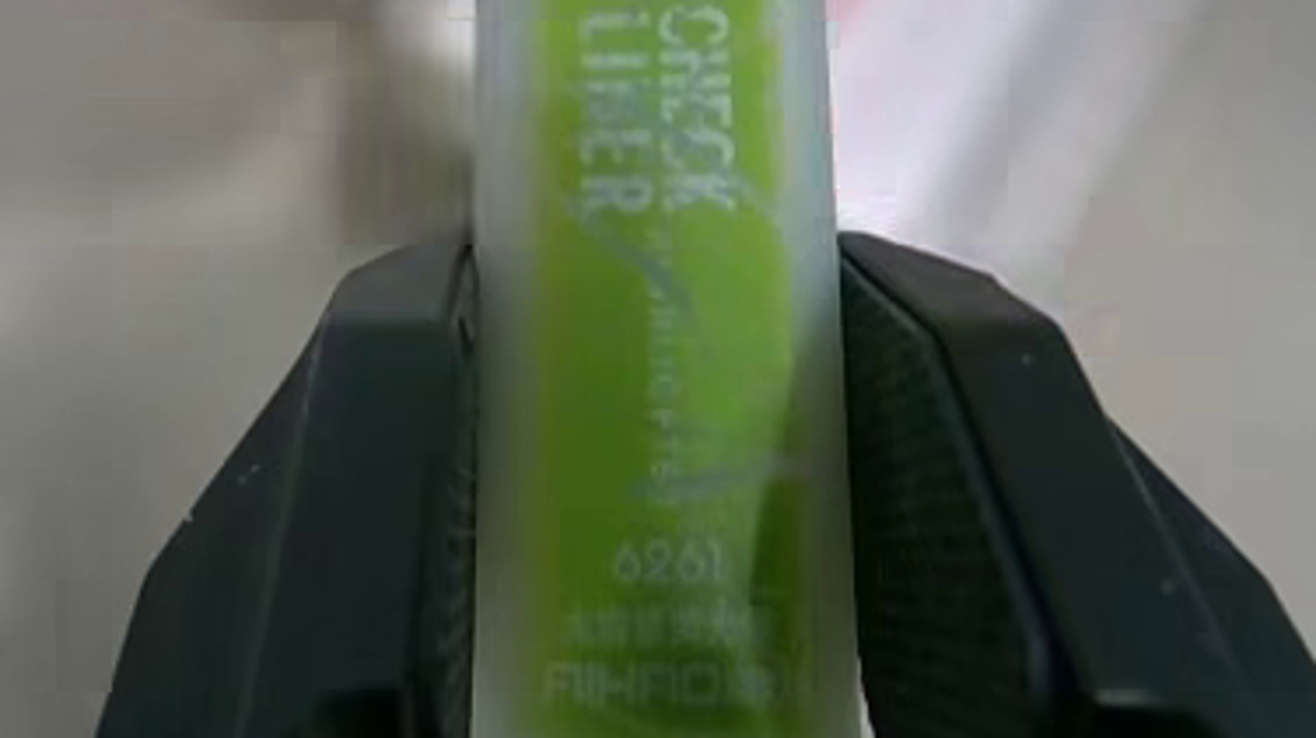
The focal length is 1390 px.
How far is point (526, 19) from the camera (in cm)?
8.8
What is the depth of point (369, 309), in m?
0.078
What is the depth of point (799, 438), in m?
0.082
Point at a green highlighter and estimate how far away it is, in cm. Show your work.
Position in the image: (666, 484)
Edge pixels: (476, 106), (823, 103)
Span in the image = sqrt((823 - 476)**2 + (106 - 103)**2) = 347 px
Real span ~ 2.2 cm
Distance = focal length * real span / span in the image = 1390 * 2.2 / 347 = 8.8 cm
